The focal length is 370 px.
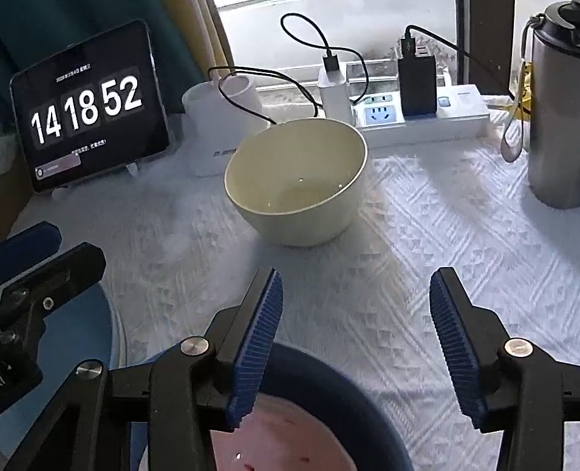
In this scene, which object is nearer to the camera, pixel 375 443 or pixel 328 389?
pixel 375 443

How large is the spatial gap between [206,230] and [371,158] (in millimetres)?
178

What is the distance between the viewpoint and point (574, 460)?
14.8 centimetres

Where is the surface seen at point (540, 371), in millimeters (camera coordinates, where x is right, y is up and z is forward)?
(52, -32, 65)

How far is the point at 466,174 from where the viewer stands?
318 mm

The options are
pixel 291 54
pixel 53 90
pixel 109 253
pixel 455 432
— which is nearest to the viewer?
pixel 455 432

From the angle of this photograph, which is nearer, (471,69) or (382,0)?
(471,69)

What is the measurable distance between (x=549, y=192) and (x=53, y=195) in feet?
1.917

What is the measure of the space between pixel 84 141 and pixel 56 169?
65 millimetres

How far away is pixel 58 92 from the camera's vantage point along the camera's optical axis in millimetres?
413

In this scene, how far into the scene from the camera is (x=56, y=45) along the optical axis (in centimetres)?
40.9

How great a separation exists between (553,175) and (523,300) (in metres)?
0.109

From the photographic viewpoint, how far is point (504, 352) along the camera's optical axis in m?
0.073

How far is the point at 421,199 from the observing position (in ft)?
1.035

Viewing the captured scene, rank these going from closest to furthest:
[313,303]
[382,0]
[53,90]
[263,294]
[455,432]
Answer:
[263,294] → [455,432] → [313,303] → [53,90] → [382,0]

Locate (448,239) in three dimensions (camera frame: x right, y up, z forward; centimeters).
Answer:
(12.6, -0.6, 28.2)

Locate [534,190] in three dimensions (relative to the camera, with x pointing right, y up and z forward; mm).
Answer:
(213, 34, 277)

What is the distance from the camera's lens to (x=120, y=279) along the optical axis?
34.4cm

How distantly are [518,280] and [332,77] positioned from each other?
9.81 inches

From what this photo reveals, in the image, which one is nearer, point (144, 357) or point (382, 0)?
point (144, 357)

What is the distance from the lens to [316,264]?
0.997ft

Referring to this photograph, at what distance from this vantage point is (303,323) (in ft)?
0.899

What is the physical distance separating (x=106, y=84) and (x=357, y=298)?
0.395 meters
